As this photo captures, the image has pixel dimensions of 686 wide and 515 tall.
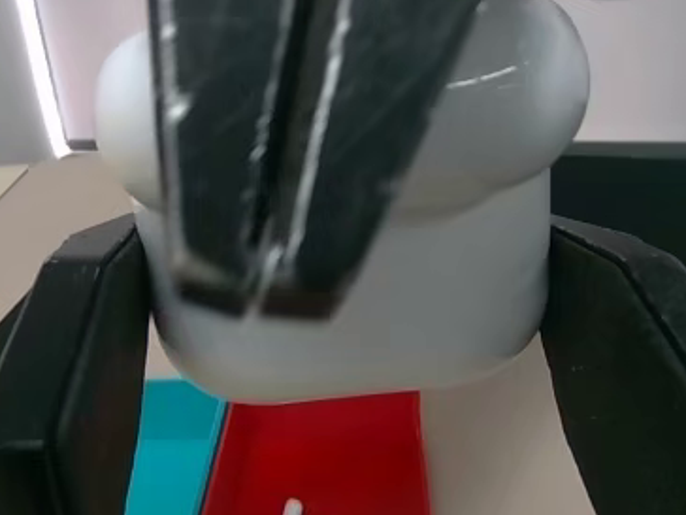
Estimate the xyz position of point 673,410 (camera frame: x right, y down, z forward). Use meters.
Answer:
(0.029, 0.013, 0.069)

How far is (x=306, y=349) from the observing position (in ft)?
0.297

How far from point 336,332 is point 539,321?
0.087 feet

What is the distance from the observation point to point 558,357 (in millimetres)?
95

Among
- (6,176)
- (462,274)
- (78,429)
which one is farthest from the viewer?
(6,176)

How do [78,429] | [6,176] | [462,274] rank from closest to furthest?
[78,429] < [462,274] < [6,176]

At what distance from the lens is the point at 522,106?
0.071m

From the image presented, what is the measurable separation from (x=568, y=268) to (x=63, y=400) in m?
0.059

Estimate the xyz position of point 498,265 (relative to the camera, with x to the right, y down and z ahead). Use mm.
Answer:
(18, 1, 88)

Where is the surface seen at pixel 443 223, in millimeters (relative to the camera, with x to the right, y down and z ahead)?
(11, -4, 84)

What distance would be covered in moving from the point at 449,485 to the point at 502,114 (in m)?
0.231

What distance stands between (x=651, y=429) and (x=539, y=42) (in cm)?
3.8

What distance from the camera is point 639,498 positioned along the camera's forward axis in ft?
0.246

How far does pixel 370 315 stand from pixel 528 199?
22 millimetres

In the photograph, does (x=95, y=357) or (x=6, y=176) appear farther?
(x=6, y=176)

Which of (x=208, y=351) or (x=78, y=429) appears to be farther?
(x=208, y=351)

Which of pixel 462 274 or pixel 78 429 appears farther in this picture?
pixel 462 274

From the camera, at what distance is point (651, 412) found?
73mm

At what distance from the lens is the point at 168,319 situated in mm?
91

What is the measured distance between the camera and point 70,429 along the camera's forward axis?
62mm

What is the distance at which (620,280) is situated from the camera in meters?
0.080

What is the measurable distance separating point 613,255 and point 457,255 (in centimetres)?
1.6

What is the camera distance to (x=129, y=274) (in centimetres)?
8.4
